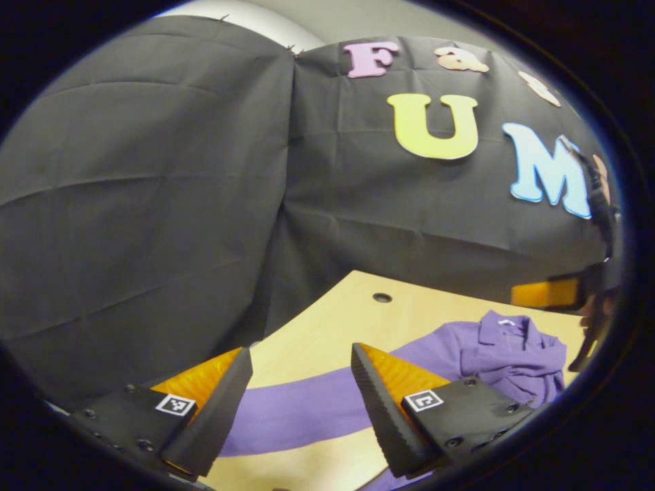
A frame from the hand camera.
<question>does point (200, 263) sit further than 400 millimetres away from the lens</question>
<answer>yes</answer>
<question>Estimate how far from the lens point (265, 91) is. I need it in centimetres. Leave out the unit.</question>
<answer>83.6</answer>
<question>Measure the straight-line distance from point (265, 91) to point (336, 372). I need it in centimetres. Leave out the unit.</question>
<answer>131.6</answer>
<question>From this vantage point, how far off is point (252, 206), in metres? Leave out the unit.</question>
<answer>0.933</answer>
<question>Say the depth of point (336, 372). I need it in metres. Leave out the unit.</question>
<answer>0.307</answer>
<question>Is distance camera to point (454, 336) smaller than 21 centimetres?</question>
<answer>no</answer>
